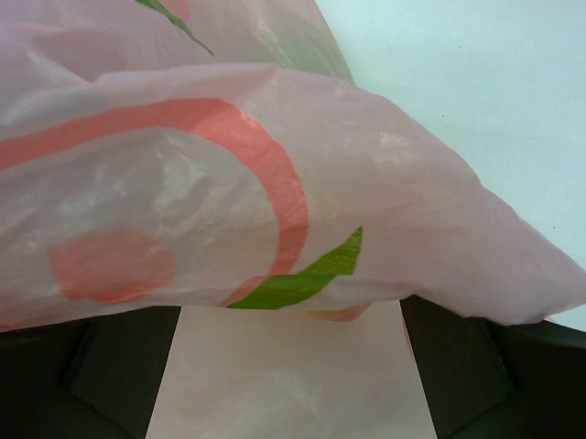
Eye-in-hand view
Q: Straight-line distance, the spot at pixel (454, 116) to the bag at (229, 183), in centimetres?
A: roughly 18.7cm
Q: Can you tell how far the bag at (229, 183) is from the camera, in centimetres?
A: roughly 7.6cm
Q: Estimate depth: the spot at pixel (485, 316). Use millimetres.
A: roughly 83mm
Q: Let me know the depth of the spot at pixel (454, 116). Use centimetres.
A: roughly 21.6cm
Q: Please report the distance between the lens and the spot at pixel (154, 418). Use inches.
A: roughly 8.1in
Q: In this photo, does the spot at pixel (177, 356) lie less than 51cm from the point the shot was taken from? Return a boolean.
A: true
